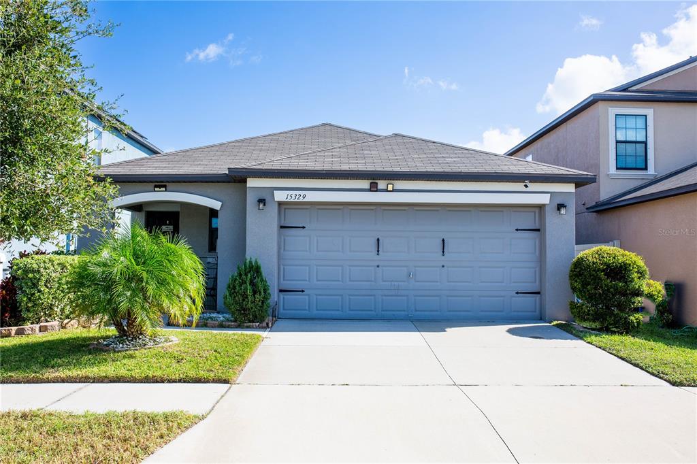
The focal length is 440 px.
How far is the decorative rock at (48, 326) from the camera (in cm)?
762.1
